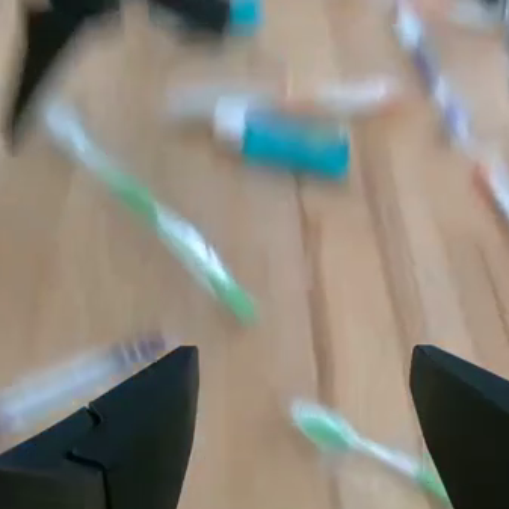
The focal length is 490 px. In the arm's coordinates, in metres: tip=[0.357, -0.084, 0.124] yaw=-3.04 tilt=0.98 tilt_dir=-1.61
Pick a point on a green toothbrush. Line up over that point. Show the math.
Green toothbrush: pixel (322, 425)
Going straight down, the gripper lands at: (223, 488)
Offset right in the picture ≈ 0.045 m
Offset up in the picture ≈ 0.030 m
Picture right, in the arm's axes = (cos(yaw), sin(yaw)) = (cos(-3.04), sin(-3.04)) = (-0.995, -0.101)
Picture up, in the arm's axes = (-sin(yaw), cos(yaw)) = (0.101, -0.995)
Move = offset right × picture right + offset up × picture up = 0.045 × (-0.995, -0.101) + 0.030 × (0.101, -0.995) = (-0.042, -0.034) m
Goal = tip + move = (0.357, -0.084) + (-0.042, -0.034) = (0.315, -0.118) m
Length of the move = √((-0.042)² + (-0.034)²) = 0.054 m
Already lined up (within 0.02 m)? 0.054 ≥ 0.02, so no
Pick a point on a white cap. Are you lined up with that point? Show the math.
White cap: pixel (231, 107)
Going straight down, the gripper lands at: (223, 488)
Offset right in the picture ≈ -0.006 m
Offset up in the picture ≈ 0.249 m
Picture right, in the arm's axes = (cos(yaw), sin(yaw)) = (cos(-3.04), sin(-3.04)) = (-0.995, -0.101)
Picture up, in the arm's axes = (-sin(yaw), cos(yaw)) = (0.101, -0.995)
Move = offset right × picture right + offset up × picture up = -0.006 × (-0.995, -0.101) + 0.249 × (0.101, -0.995) = (0.031, -0.247) m
Goal = tip + move = (0.357, -0.084) + (0.031, -0.247) = (0.388, -0.331) m
Length of the move = √(0.031² + (-0.247)²) = 0.249 m
Lined up (within 0.02 m)? 0.249 ≥ 0.02, so no
